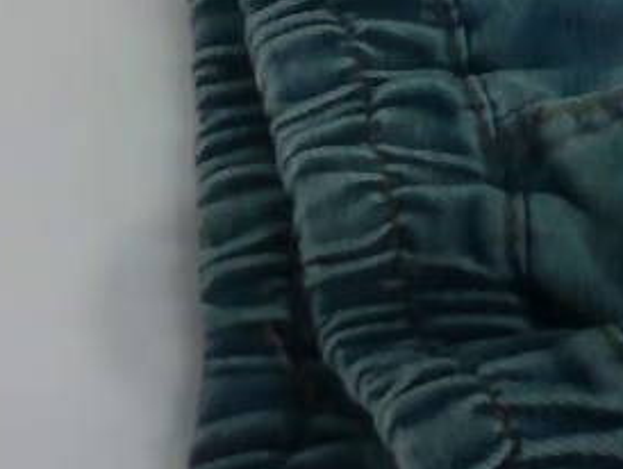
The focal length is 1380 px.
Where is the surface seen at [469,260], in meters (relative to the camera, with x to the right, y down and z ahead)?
(0.028, 0.005, 0.246)

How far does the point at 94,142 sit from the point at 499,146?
0.077 meters

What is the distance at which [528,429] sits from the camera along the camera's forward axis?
8.99 inches

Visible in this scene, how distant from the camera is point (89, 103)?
26.8cm

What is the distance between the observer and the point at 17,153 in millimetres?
263

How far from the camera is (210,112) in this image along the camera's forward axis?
0.263 meters

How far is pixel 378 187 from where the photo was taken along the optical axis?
0.816 ft

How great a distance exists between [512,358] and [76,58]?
10.4cm

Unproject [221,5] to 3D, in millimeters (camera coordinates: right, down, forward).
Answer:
(-18, -45, 269)

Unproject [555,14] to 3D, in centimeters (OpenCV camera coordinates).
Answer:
(4.8, -4.4, 27.3)

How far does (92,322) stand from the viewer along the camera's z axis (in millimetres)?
251

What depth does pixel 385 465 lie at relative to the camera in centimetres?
23.9

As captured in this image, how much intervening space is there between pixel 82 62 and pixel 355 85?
0.055 m

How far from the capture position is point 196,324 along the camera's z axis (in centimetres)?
25.2

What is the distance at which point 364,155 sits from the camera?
251mm

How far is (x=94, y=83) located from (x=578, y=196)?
0.095m

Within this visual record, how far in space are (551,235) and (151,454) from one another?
81mm

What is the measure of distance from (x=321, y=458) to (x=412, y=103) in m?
0.068
